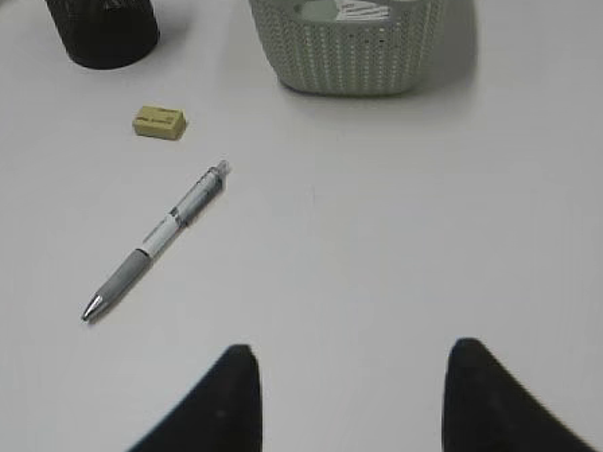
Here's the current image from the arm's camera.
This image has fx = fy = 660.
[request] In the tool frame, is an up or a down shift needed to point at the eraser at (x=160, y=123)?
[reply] Down
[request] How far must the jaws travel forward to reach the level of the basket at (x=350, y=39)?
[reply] 39.2 cm
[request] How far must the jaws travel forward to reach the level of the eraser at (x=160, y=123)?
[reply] 39.0 cm
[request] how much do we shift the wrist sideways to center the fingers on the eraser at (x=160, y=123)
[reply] Left by 13.6 cm
